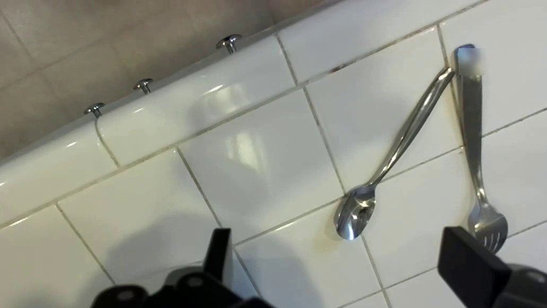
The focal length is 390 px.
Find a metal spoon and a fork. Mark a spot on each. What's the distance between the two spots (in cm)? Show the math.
Metal spoon: pixel (356, 208), depth ~ 34.4 cm
Fork: pixel (487, 223), depth ~ 35.9 cm
Offset across the image ~ 12.6 cm
Depth offset = 35.9 - 34.4 = 1.5 cm
Total distance = sqrt(offset across the image**2 + depth offset**2) = sqrt(12.6**2 + 1.5**2) = 12.7 cm
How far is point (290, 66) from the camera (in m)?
0.300
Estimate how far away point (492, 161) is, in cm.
34.8
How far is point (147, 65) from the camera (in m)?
1.213
